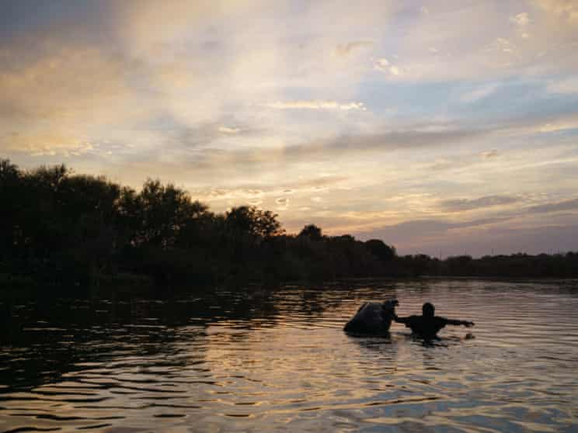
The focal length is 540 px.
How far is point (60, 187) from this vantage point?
80.1m

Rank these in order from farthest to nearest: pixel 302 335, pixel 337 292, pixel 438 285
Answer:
1. pixel 438 285
2. pixel 337 292
3. pixel 302 335

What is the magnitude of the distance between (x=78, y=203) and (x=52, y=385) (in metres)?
74.0

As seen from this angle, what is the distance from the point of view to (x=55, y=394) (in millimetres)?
10477

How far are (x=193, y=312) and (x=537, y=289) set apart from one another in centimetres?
3760

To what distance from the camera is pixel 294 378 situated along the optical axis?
12013 millimetres

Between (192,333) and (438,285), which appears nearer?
(192,333)

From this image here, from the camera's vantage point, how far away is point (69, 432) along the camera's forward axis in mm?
8028

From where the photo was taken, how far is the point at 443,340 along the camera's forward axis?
1882 centimetres

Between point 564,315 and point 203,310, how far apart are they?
66.1 ft

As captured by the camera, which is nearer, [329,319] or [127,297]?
[329,319]

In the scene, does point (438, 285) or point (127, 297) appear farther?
point (438, 285)

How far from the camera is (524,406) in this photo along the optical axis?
9.39m

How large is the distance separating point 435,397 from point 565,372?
14.8 ft

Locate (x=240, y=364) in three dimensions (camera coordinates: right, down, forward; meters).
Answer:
(-1.24, 3.81, 13.92)

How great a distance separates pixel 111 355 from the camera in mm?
15164

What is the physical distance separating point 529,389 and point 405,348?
6103 mm

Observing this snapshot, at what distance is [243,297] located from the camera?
4639 cm

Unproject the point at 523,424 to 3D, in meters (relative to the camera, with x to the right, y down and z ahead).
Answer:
(3.67, 3.26, 8.31)

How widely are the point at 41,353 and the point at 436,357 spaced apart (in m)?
11.1

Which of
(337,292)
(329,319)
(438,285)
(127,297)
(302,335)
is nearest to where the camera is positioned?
(302,335)

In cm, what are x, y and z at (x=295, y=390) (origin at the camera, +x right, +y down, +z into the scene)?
(14, 349, 1078)

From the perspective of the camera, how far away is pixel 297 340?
733 inches
